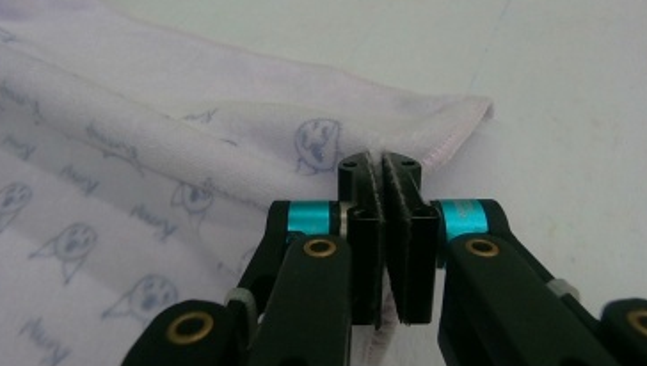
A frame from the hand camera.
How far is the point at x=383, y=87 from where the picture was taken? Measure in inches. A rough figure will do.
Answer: About 8 in
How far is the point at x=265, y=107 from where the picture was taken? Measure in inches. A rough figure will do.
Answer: About 7 in
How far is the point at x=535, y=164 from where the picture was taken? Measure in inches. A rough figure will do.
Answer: About 7 in
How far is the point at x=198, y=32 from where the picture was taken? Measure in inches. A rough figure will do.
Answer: About 10 in
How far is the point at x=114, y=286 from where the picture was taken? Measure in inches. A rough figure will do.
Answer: About 6 in
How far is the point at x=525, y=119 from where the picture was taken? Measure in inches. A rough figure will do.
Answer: About 7 in
